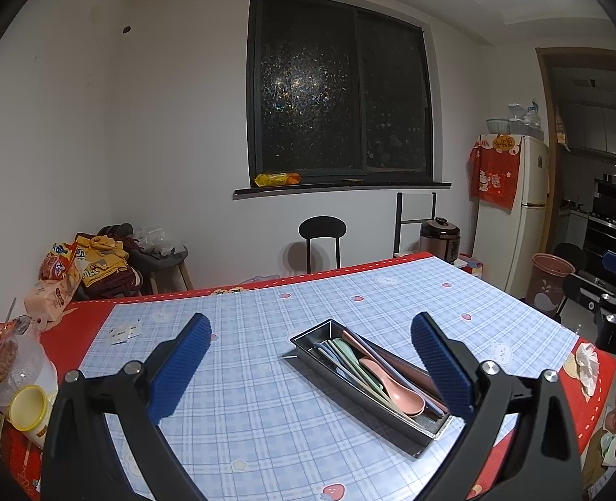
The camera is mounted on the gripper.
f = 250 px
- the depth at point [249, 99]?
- Approx. 1.211 meters.
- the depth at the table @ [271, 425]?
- Approx. 0.283 meters.
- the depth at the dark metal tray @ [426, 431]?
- Approx. 0.215 meters.
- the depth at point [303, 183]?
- Approx. 1.420 meters.
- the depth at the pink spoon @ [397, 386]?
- Approx. 0.314 meters.
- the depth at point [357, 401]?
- Approx. 0.310 meters.
